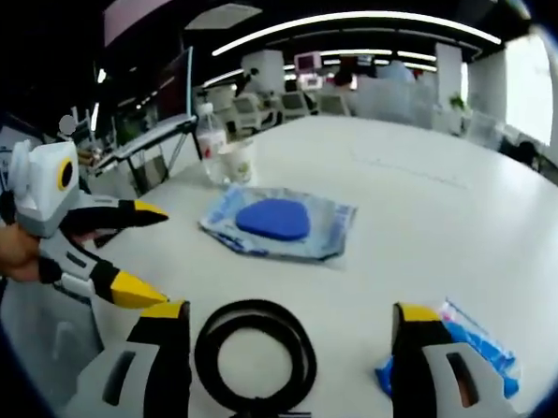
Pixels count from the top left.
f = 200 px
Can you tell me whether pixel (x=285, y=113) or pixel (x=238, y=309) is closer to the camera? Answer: Pixel (x=238, y=309)
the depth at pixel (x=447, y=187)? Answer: ~29.1 cm
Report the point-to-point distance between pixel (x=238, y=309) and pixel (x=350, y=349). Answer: ~10.9 cm
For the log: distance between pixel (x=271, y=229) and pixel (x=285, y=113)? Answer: ~296.6 cm
